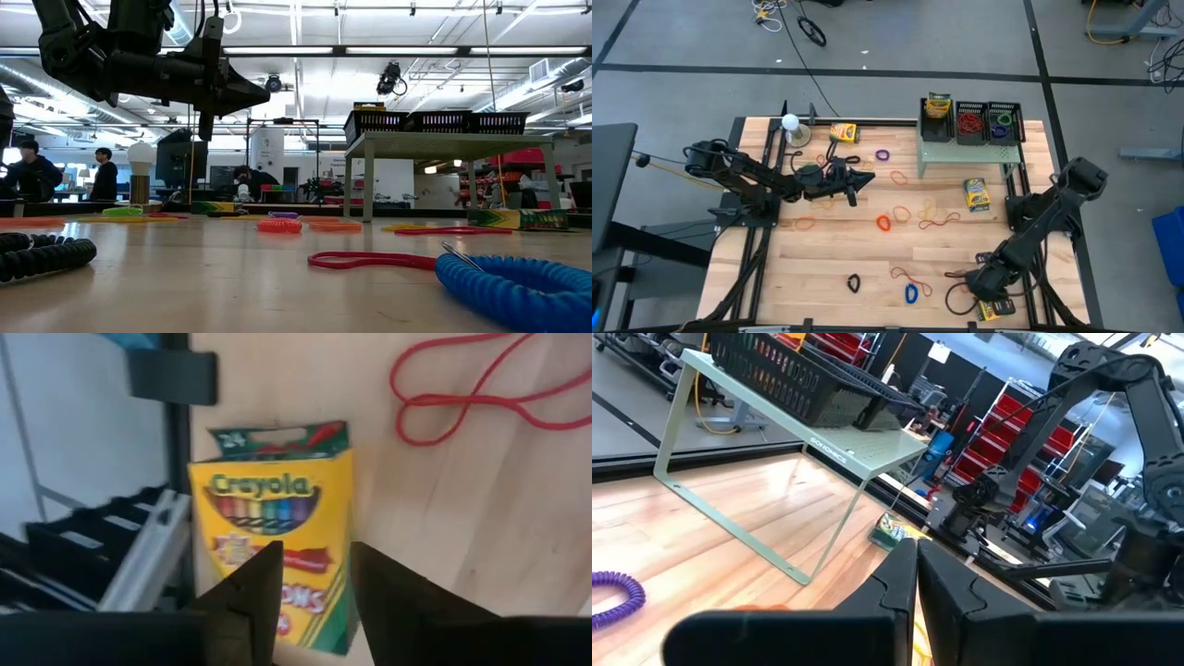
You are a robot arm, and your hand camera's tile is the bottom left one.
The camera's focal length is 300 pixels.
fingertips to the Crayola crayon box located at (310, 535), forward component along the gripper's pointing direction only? roughly 0.023 m
